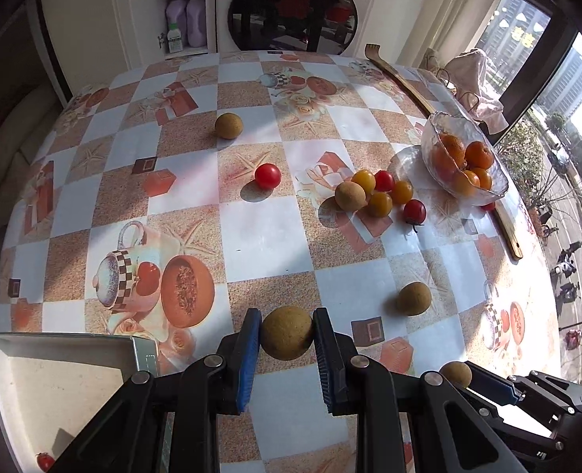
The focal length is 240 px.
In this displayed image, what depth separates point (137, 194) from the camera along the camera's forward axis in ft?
0.61

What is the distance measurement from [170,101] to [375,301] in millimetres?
317

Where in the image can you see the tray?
[60,371]

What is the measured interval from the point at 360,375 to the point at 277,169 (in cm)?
16.3

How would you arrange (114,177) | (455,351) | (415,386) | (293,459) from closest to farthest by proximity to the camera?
(415,386), (293,459), (455,351), (114,177)

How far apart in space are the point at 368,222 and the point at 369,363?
14.6 cm

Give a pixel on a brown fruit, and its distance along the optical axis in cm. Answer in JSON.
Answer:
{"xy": [286, 332], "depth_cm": 10.3}

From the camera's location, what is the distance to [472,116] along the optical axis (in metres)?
0.54

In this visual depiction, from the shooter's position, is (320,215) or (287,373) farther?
(320,215)

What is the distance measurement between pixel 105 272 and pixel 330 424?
20.7cm

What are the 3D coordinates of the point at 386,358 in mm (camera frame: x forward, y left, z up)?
(155, -71, -89)

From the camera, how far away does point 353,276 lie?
0.18 m

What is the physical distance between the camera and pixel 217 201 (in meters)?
0.19

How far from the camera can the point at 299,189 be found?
207mm

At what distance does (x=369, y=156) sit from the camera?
0.786 feet

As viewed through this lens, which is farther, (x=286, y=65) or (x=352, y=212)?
(x=286, y=65)

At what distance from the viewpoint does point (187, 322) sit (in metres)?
0.15

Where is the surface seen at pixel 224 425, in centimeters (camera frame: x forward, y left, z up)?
(12.2, 4.4, -12.5)

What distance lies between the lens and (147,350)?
0.391 feet
